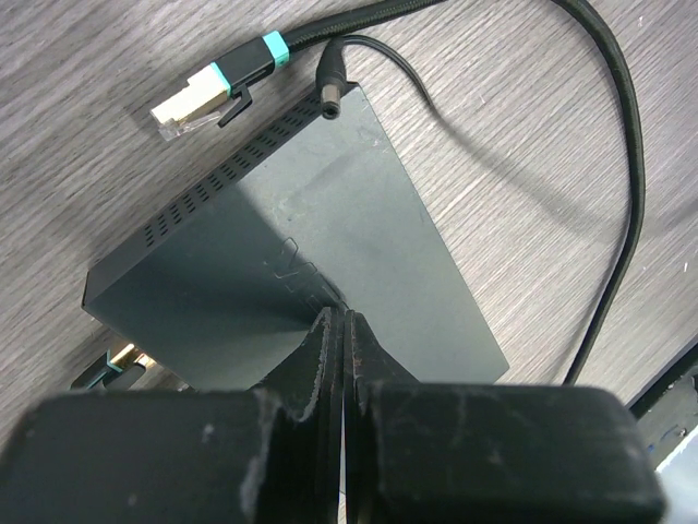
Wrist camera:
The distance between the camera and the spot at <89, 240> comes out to 130mm.
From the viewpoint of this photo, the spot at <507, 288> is 228mm away.
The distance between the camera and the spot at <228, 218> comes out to 118mm.
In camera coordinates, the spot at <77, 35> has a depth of 110mm.
